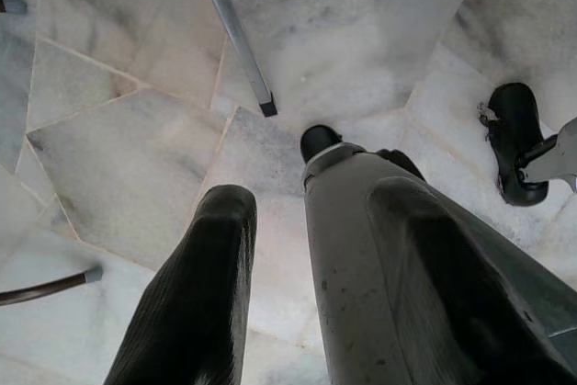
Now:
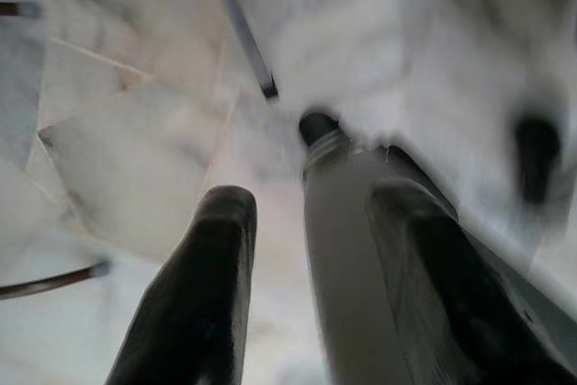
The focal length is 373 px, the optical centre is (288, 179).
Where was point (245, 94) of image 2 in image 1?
[243, 109]
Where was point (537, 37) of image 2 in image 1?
[536, 70]
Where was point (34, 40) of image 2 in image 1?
[21, 39]
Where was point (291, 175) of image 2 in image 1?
[288, 192]
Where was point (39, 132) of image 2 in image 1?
[28, 135]
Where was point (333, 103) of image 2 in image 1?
[332, 123]
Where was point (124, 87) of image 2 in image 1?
[118, 94]
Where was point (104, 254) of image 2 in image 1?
[97, 260]
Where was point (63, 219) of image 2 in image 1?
[55, 223]
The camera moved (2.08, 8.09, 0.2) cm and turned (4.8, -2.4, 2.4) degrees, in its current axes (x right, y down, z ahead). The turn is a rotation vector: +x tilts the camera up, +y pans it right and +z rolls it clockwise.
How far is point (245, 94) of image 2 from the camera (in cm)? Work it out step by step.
Same point in image 1: (243, 109)
Lens distortion: small
Corrected for the turn = (243, 109) rotated by (-4.8, 2.4, -2.4) degrees = (257, 143)
Parallax in y = 143 - 94 = 49 px
Pixels from centre = 143 - 179 = -36 px
Depth = (focal length * move down - pixels from centre * move ahead) / parallax = (373 * 8.09 - (-36) * 0.2) / 49 = (3017.57 - (-7.2)) / 49 = 3024.77 / 49 = 61.7 cm
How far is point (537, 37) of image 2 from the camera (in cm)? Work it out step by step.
Same point in image 1: (536, 70)
Lens distortion: small
Corrected for the turn = (536, 70) rotated by (-4.8, 2.4, -2.4) degrees = (549, 90)
Parallax in y = 90 - 37 = 53 px
Pixels from centre = 90 - 179 = -89 px
Depth = (focal length * move down - pixels from centre * move ahead) / parallax = (373 * 8.09 - (-89) * 0.2) / 53 = (3017.57 - (-17.8)) / 53 = 3035.37 / 53 = 57.3 cm
